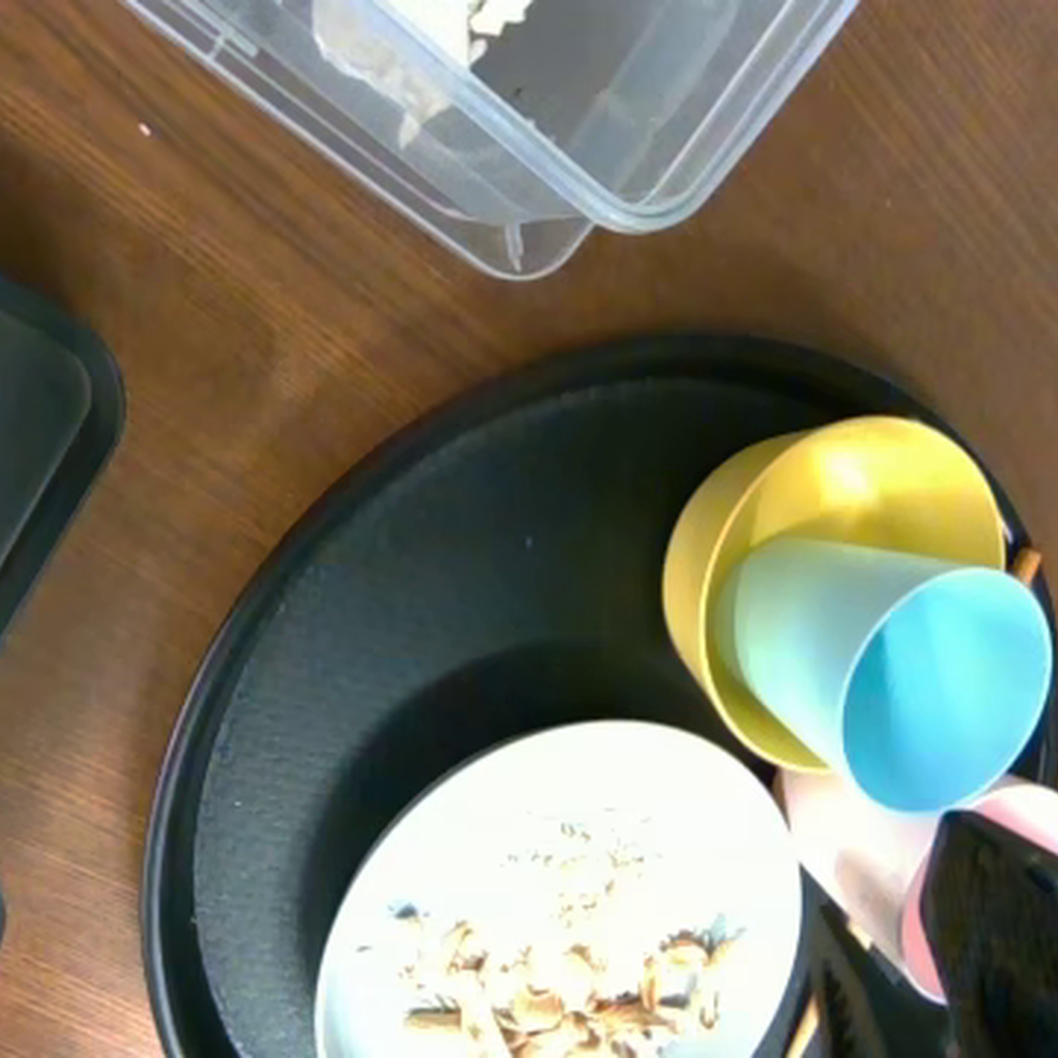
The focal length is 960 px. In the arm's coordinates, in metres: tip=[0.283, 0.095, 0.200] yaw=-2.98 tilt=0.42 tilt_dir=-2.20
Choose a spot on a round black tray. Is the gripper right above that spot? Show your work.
Round black tray: pixel (445, 627)
Spot straight below the gripper: (255, 529)
Gap right in the image ≈ 0.062 m
Gap up in the image ≈ -0.035 m
Image right, in the arm's axes = (cos(yaw), sin(yaw)) = (cos(-2.98), sin(-2.98)) = (-0.987, -0.161)
Image up, in the arm's axes = (-sin(yaw), cos(yaw)) = (0.161, -0.987)
Move = gap right × image right + gap up × image up = 0.062 × (-0.987, -0.161) + (-0.035) × (0.161, -0.987) = (-0.067, 0.025) m
New position = tip + move = (0.283, 0.095) + (-0.067, 0.025) = (0.216, 0.120) m
Distance to move = √((-0.067)² + 0.025²) = 0.072 m
Lined up (within 0.02 m)? 0.072 ≥ 0.02, so no
